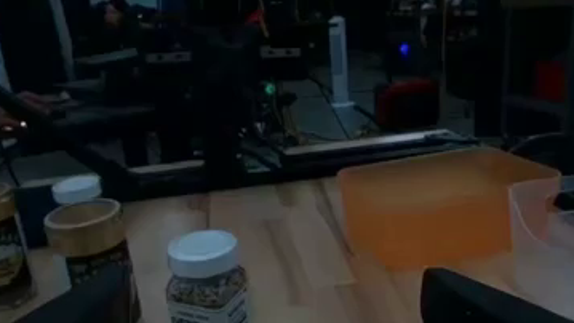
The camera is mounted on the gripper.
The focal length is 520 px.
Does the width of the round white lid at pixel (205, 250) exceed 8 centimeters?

No.

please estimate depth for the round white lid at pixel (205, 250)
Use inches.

12.8

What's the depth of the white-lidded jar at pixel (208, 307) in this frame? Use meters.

0.321

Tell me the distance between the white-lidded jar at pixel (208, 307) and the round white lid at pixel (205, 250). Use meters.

0.035

